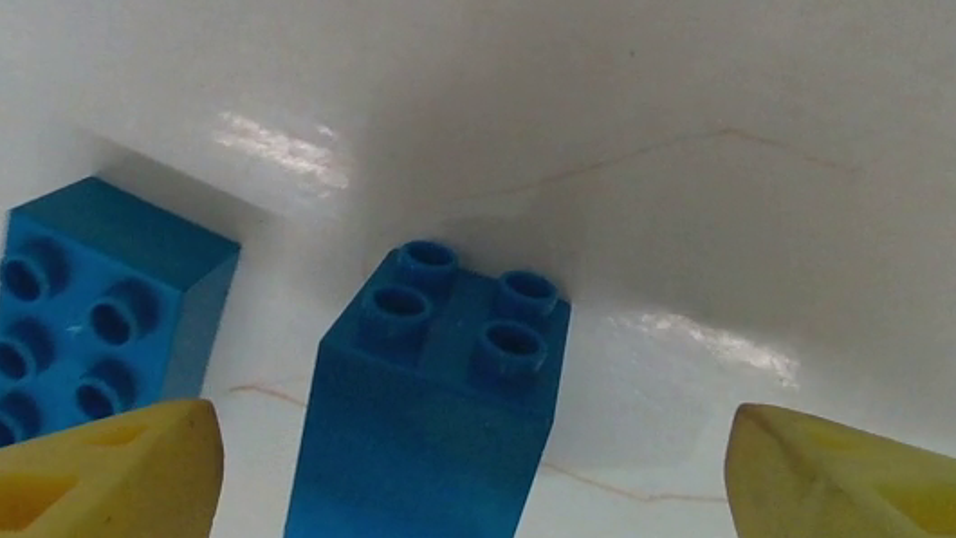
[request] To line the chunky square blue plastic brick at <114, 284> up horizontally with the blue lego at <439, 365> in the image, which way should it not slide, left or right?
a. right
b. left
[reply] b.
[request] Would a sideways shift to the camera's left take the gripper toward or away from the chunky square blue plastic brick at <114, 284>?
a. away from
b. toward
[reply] b.
